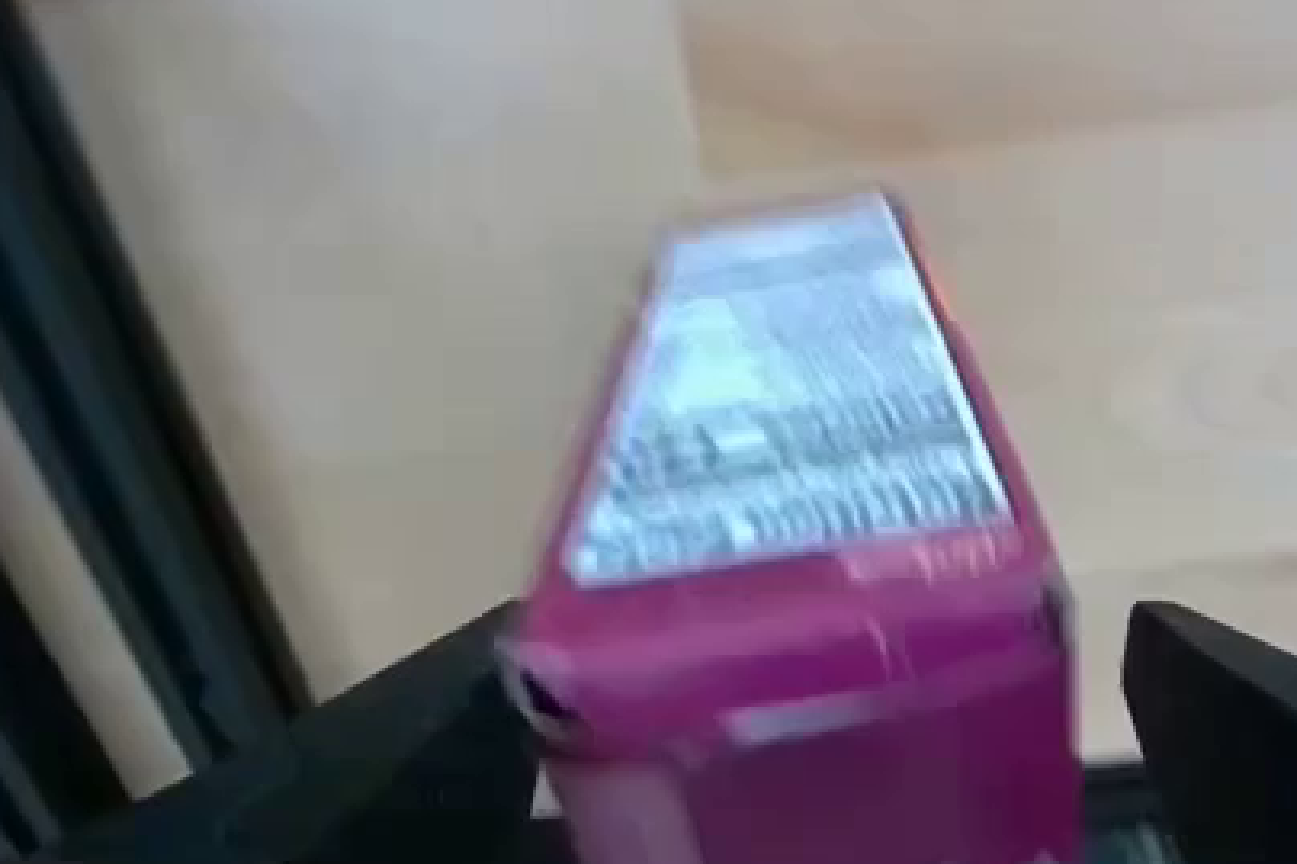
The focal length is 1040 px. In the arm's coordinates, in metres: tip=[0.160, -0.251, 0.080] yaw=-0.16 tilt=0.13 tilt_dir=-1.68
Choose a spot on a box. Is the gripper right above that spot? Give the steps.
Box: pixel (791, 643)
Going straight down, the gripper lands at: (854, 651)
Gap right in the picture ≈ -0.007 m
Gap up in the picture ≈ 0.019 m
Picture right, in the arm's axes = (cos(yaw), sin(yaw)) = (cos(-0.16), sin(-0.16)) = (0.987, -0.159)
Picture up, in the arm's axes = (-sin(yaw), cos(yaw)) = (0.159, 0.987)
Move = gap right × picture right + gap up × picture up = -0.007 × (0.987, -0.159) + 0.019 × (0.159, 0.987) = (-0.004, 0.020) m
Goal = tip + move = (0.160, -0.251) + (-0.004, 0.020) = (0.156, -0.231) m
Length of the move = √((-0.004)² + 0.020²) = 0.02040 m
Lined up (within 0.02 m)? 0.02040 ≥ 0.02, so no
